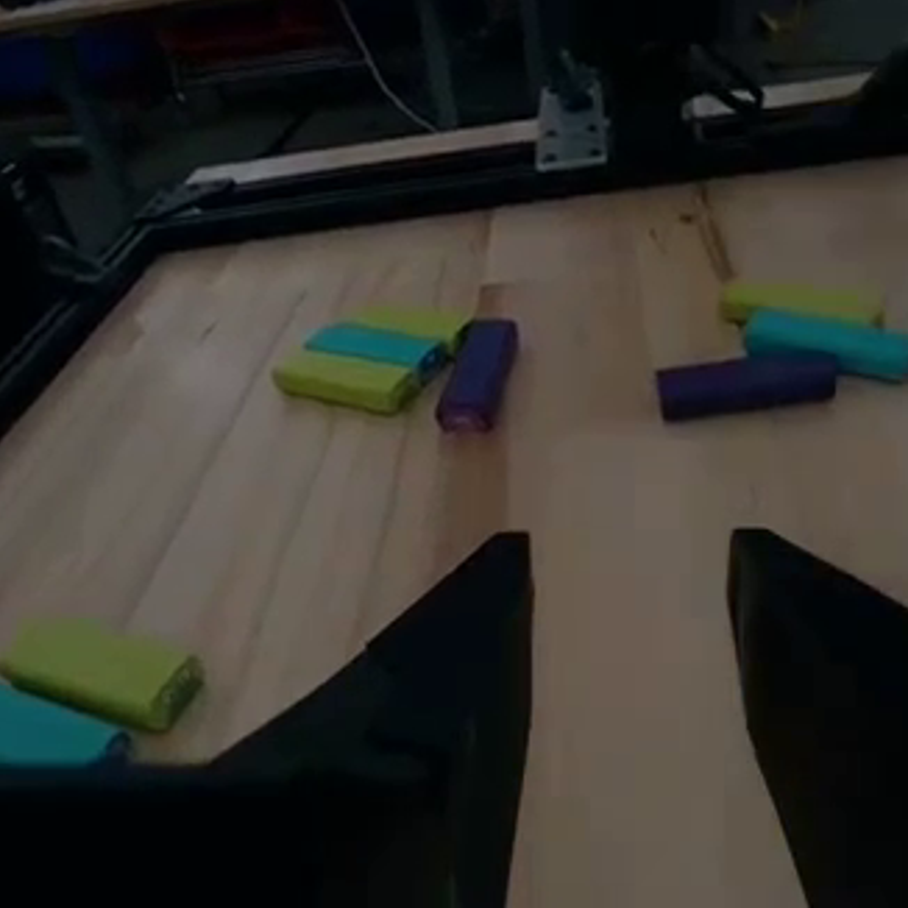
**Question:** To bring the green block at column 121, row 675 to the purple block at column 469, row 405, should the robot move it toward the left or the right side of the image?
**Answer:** Right.

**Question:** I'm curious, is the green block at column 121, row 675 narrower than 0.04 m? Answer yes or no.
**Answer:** Yes.

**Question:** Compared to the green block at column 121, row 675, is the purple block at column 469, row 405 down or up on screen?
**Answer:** Up.

